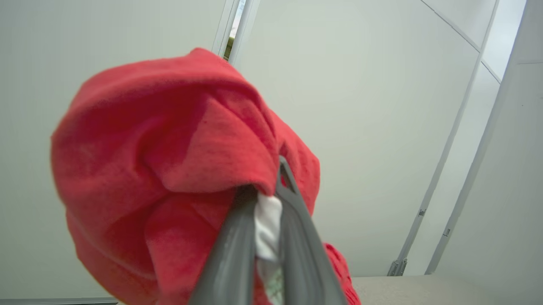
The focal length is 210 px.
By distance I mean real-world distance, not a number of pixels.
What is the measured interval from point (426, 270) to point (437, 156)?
51.0 centimetres

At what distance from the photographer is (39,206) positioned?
1.428 ft

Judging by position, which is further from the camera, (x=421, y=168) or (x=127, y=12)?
(x=421, y=168)

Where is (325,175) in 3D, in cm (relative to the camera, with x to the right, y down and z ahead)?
(19.1, 8.1, 70.9)

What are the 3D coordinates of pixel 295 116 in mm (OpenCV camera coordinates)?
(79, -106, 627)

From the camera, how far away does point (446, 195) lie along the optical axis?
0.85 metres

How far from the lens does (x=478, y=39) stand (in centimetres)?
83.4

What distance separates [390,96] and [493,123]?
49.6 centimetres

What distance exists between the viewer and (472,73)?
87.3 cm

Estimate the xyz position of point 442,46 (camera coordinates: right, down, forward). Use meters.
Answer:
(0.671, -0.410, 0.769)

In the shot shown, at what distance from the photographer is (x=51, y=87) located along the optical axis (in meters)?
0.40

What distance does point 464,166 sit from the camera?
0.81 meters

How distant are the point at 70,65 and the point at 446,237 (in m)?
1.33

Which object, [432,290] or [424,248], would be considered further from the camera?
[424,248]

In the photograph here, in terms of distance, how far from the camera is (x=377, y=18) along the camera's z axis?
639 mm

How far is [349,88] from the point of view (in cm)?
66.5

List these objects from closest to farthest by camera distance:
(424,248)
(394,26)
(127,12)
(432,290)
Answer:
(127,12), (432,290), (394,26), (424,248)

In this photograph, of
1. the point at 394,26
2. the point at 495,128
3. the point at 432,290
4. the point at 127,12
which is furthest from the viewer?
the point at 495,128

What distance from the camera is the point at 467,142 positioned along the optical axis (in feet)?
2.69

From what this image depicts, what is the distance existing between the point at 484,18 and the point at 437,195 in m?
0.79

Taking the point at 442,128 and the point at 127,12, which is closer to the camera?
the point at 127,12

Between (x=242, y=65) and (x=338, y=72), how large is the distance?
303 mm

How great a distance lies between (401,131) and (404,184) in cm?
24.2
